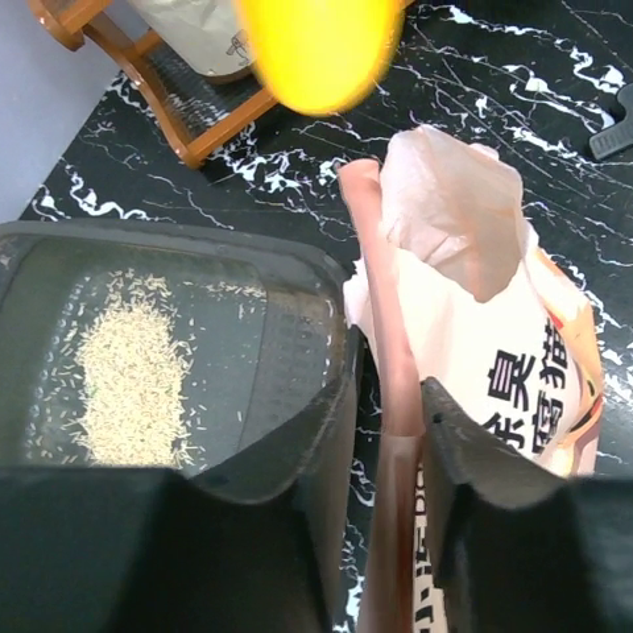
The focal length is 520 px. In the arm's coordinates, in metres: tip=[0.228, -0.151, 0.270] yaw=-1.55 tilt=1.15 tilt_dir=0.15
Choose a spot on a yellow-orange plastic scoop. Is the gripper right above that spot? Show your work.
Yellow-orange plastic scoop: pixel (323, 52)
Spot straight below the gripper: (384, 388)
Gap right in the image ≈ -0.022 m
Gap up in the image ≈ 0.116 m
Image right, in the arm's axes = (cos(yaw), sin(yaw)) = (cos(-1.55), sin(-1.55)) = (0.021, -1.000)
Image up, in the arm's axes = (-sin(yaw), cos(yaw)) = (1.000, 0.021)
Move = gap right · image right + gap up · image up = -0.022 · (0.021, -1.000) + 0.116 · (1.000, 0.021) = (0.116, 0.024) m
New position = tip + move = (0.228, -0.151) + (0.116, 0.024) = (0.344, -0.127) m
Distance to move = √(0.116² + 0.024²) = 0.118 m
Lined up (within 0.02 m)? 0.118 ≥ 0.02, so no
